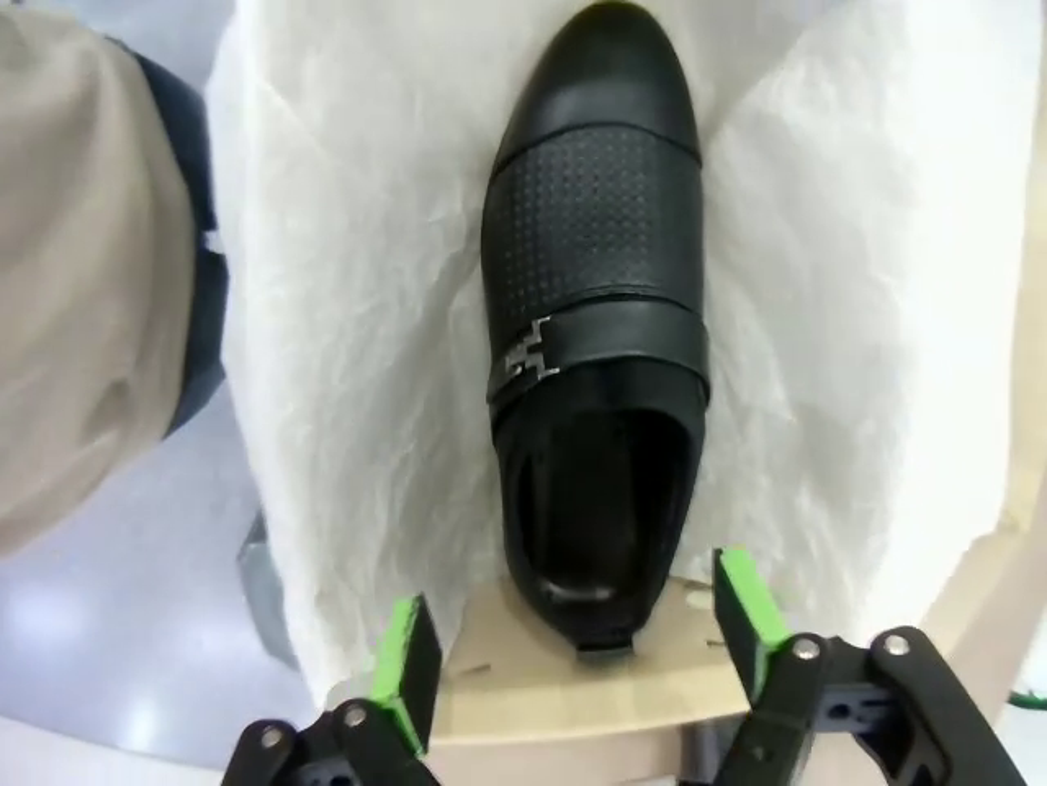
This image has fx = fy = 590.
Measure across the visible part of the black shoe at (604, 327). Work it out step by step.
True size: about 7.9 cm
Edges: (490, 332), (701, 323)
Apparent size = sqrt((701 - 490)^2 + (332 - 323)^2) = 211 px
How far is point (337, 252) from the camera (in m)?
0.173
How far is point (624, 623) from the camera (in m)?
0.221
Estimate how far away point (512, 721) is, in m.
0.208
